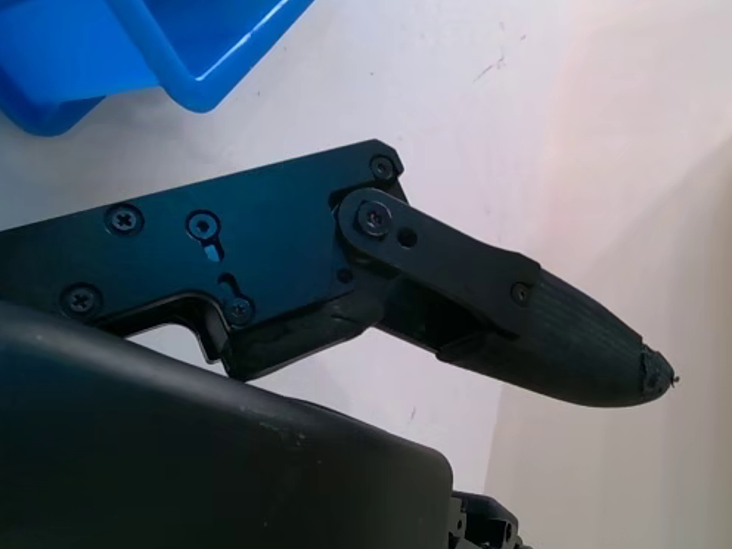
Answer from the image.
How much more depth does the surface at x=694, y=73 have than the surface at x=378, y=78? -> 21.3 centimetres
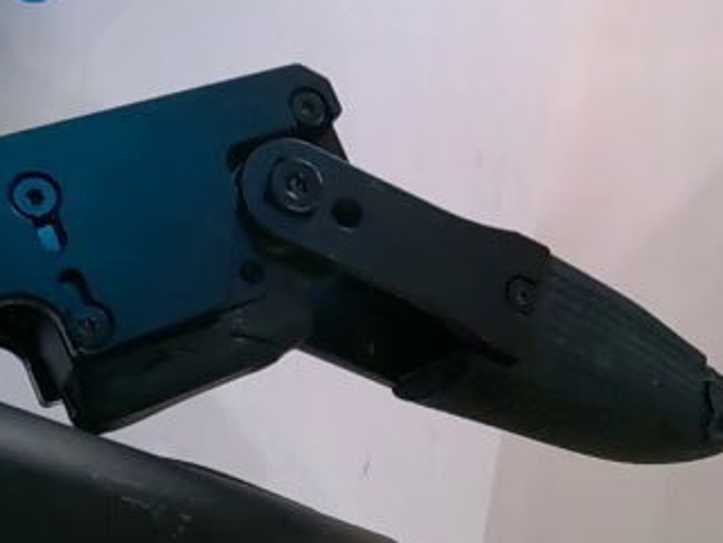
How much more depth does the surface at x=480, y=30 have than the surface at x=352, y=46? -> 10.9 centimetres
